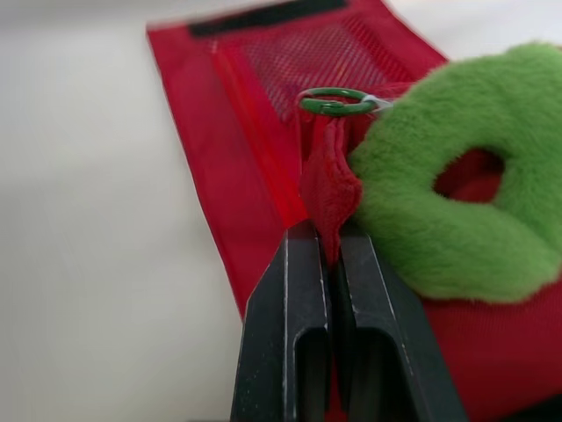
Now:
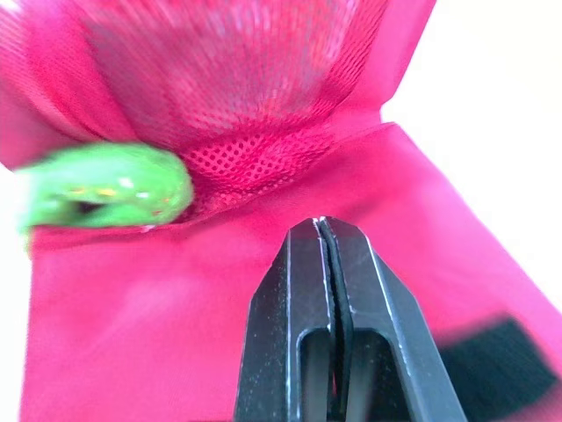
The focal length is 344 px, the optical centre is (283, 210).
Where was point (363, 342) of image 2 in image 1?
on the gripper
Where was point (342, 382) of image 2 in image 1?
on the gripper
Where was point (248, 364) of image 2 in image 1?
on the gripper
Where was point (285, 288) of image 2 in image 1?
on the gripper
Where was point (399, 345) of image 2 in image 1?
on the gripper
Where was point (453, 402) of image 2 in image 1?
on the gripper
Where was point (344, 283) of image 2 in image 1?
on the gripper
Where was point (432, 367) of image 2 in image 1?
on the gripper
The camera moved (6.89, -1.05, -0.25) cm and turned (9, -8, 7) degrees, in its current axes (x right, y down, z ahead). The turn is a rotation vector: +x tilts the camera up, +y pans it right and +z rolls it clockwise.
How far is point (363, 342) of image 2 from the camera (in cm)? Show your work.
Same point in image 1: it moves with the camera, so can't triangulate
Estimated depth ≈ 5.8 cm
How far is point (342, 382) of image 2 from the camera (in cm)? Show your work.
Same point in image 1: it moves with the camera, so can't triangulate
Estimated depth ≈ 6.0 cm
